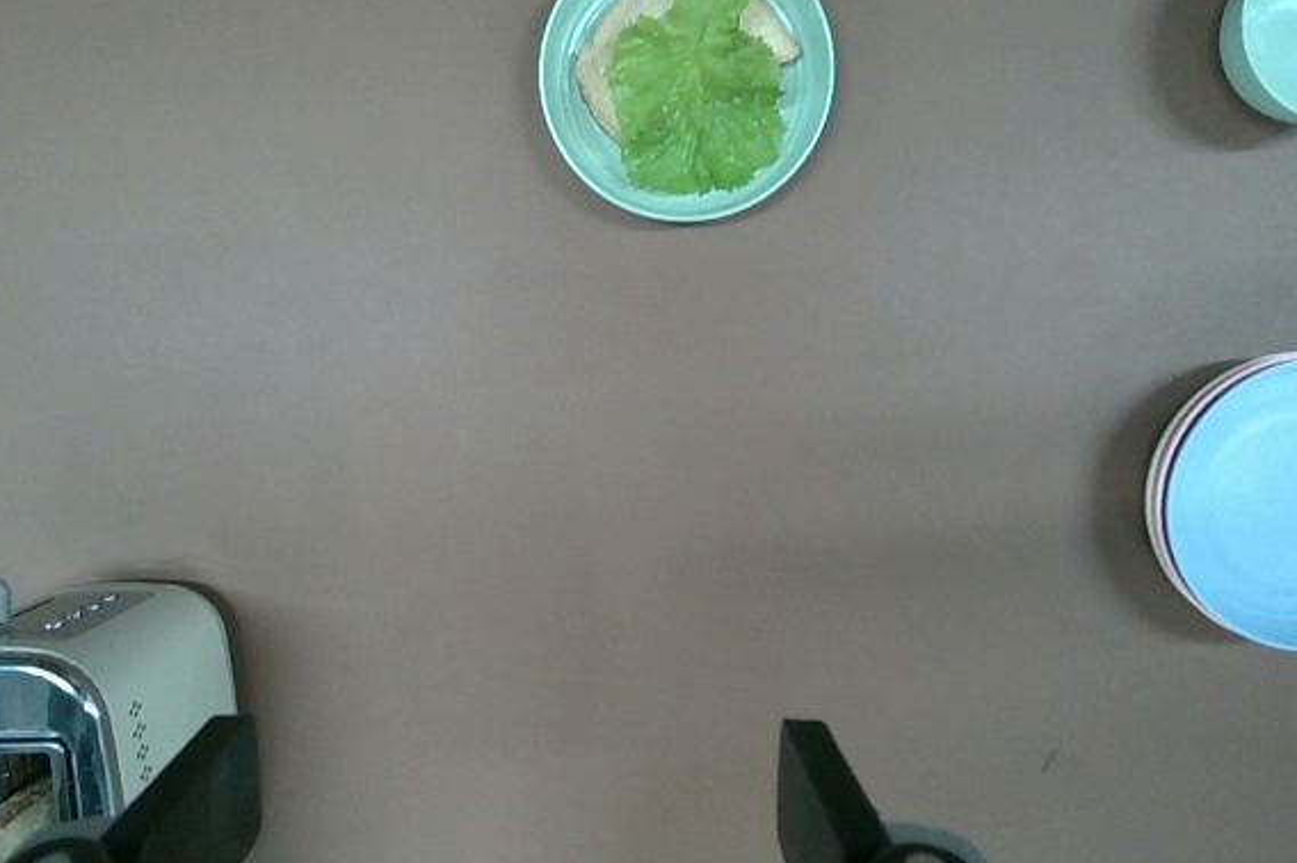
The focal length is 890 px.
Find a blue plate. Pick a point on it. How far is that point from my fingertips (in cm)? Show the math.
Where the fingertips would meet: at (517, 773), depth ~ 16.4 cm
Blue plate: at (1241, 498), depth ~ 61.1 cm
Ahead = object depth - fingertip depth = 61.1 - 16.4 = 44.7 cm
Right of the fingertips ~ 47.6 cm
Down from the fingertips ~ -2.1 cm
Distance = sqrt(ahead**2 + right**2 + down**2) = sqrt(44.7**2 + 47.6**2 + (-2.1)**2) = 65.3 cm
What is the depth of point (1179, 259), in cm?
61.6
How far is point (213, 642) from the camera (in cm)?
62.6
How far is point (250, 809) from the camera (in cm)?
14.8
